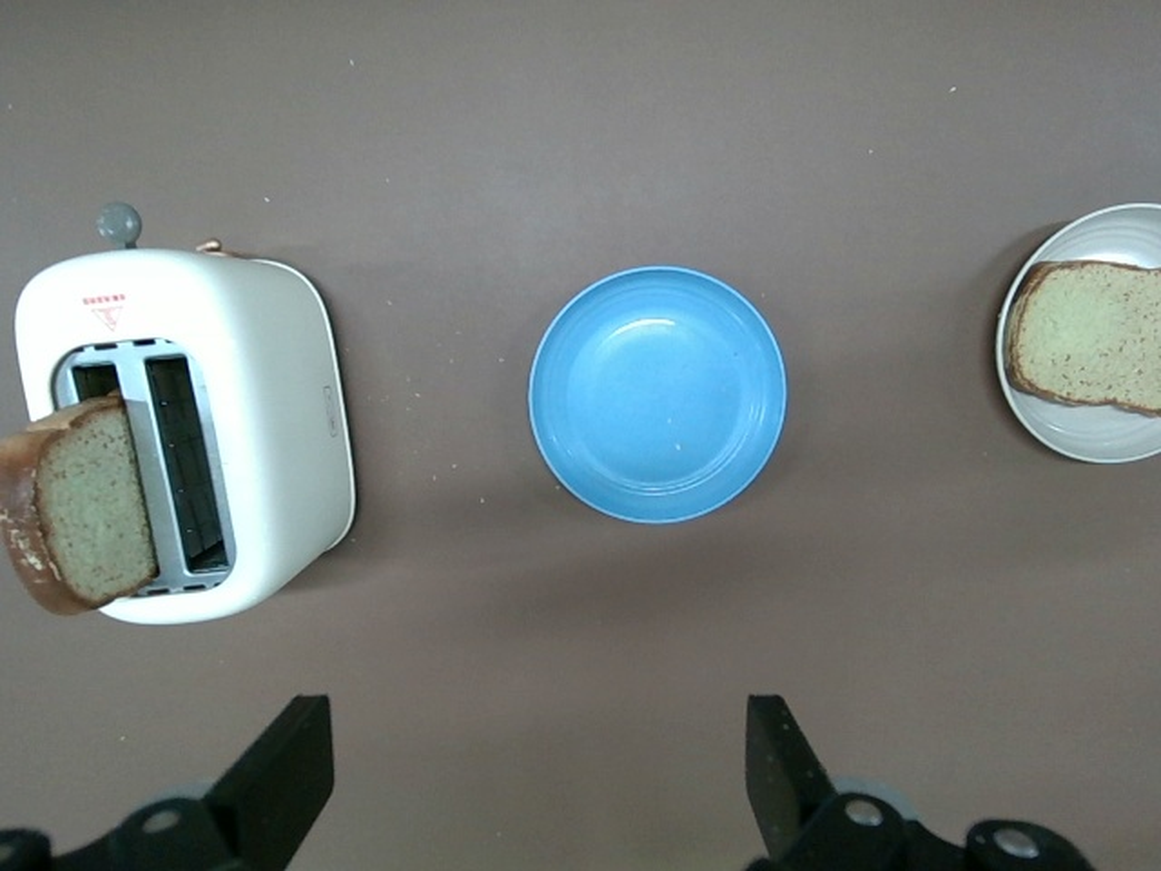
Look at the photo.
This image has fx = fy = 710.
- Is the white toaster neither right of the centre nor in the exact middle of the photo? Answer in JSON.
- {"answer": "yes"}
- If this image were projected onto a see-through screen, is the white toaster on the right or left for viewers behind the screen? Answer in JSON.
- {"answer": "right"}
